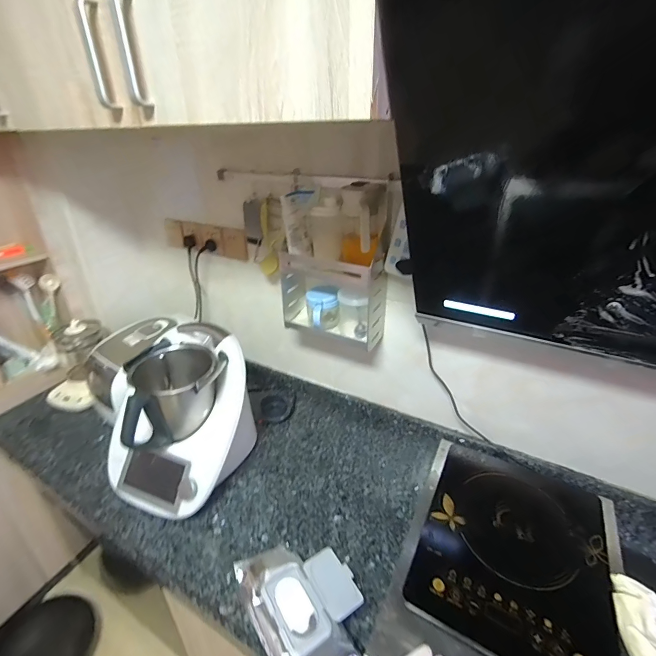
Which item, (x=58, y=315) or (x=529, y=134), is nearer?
(x=529, y=134)

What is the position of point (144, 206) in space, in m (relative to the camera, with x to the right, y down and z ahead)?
(-0.550, -0.367, 1.066)

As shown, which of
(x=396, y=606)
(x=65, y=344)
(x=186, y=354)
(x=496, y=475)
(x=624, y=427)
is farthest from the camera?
(x=65, y=344)

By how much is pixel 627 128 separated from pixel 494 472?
723mm

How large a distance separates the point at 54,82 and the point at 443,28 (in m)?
1.00

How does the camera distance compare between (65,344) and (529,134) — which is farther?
(65,344)

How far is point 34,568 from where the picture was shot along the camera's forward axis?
1.31 m

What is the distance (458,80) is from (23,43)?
3.419 feet

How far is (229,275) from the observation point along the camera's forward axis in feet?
3.63

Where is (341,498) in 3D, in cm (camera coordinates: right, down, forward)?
(3.0, 38.2, 85.3)

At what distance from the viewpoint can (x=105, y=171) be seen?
1001 millimetres

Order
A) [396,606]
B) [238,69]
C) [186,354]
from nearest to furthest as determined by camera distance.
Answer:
1. [238,69]
2. [396,606]
3. [186,354]

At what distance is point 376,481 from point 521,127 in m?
0.99

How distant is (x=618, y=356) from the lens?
0.62m

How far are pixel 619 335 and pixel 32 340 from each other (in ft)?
5.37

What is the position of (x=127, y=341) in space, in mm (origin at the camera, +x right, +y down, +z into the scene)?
(-561, 35, 1015)

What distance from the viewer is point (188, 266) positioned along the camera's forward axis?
1.15 m

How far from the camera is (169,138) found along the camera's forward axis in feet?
3.00

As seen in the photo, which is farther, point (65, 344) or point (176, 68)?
point (65, 344)

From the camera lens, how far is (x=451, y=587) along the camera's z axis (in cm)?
58.4

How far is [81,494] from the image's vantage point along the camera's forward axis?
875mm

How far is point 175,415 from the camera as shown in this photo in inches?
32.08

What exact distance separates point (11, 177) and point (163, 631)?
1442mm
